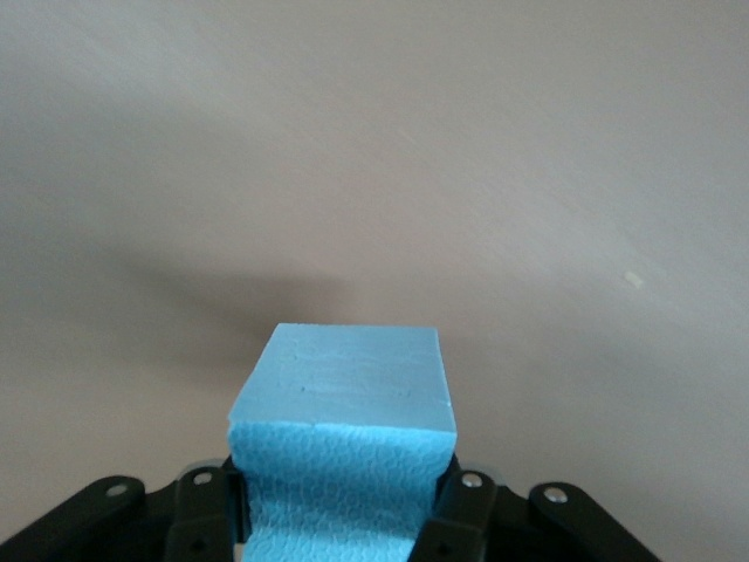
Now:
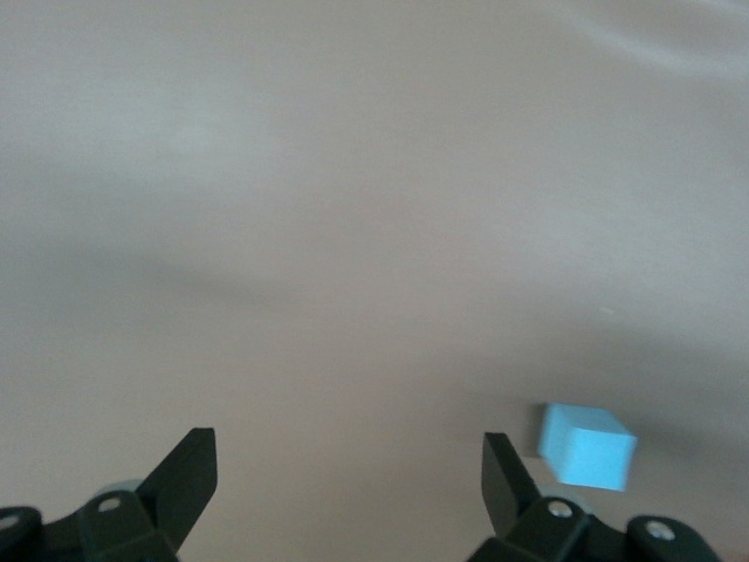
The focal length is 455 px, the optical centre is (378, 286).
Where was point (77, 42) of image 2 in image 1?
out of view
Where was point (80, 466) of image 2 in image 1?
out of view
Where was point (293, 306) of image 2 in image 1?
[30, 172]
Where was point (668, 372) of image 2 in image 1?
[721, 406]
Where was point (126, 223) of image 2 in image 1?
out of view
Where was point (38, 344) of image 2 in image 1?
out of view
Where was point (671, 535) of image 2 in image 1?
on the gripper
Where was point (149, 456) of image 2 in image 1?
out of view
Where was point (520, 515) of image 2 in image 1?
on the gripper
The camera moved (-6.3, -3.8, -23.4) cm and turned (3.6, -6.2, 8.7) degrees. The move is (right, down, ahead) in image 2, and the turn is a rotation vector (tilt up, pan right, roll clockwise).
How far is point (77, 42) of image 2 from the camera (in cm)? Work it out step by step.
In image 1: out of view, so can't triangulate
Estimated depth ≈ 44.1 cm
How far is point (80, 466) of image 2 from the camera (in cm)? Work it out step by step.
In image 1: out of view, so can't triangulate
Estimated depth ≈ 50.6 cm
